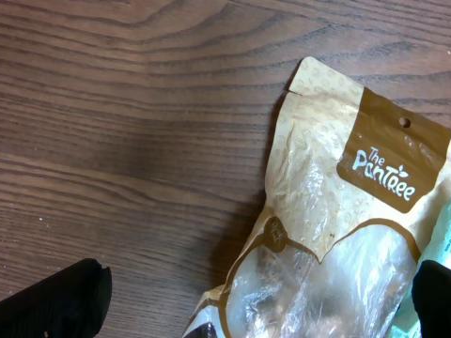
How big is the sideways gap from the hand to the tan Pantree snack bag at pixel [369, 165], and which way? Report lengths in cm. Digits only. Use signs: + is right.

+7.1

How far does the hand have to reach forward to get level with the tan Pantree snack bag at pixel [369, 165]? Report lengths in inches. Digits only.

3.7

